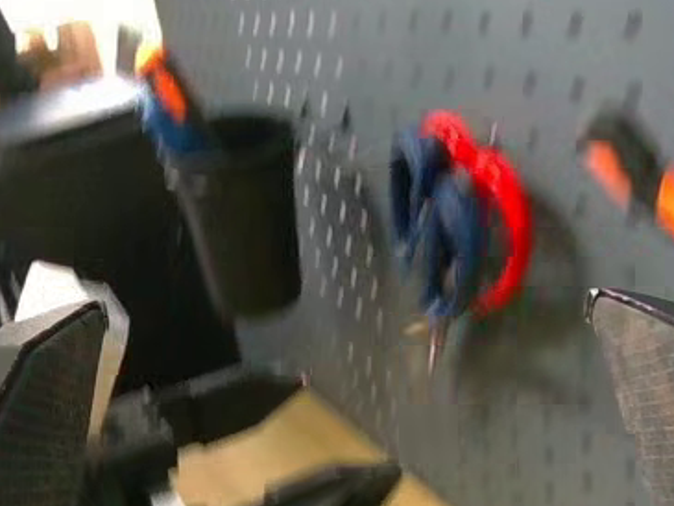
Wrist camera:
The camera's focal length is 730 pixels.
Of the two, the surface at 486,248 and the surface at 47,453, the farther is the surface at 486,248.
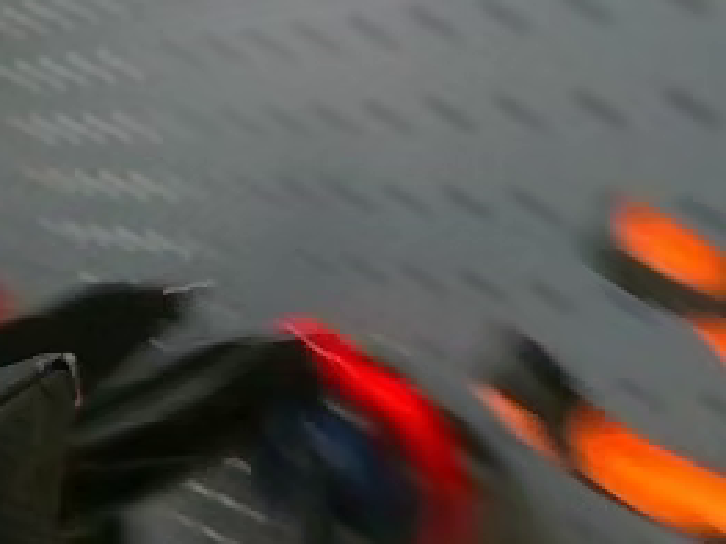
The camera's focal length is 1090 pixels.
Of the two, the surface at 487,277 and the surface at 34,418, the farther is the surface at 487,277.
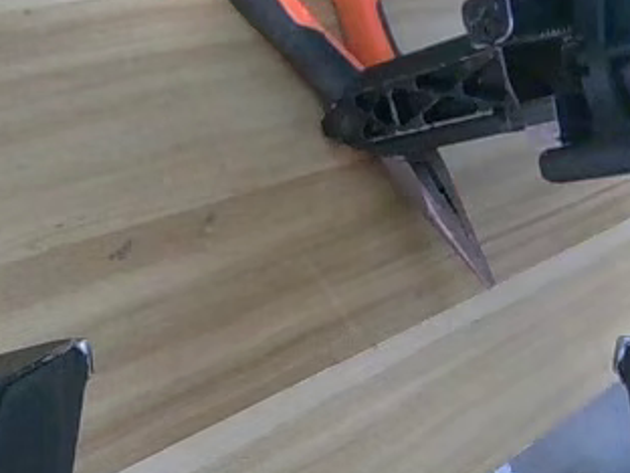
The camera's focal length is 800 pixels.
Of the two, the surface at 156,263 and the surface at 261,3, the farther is the surface at 261,3.
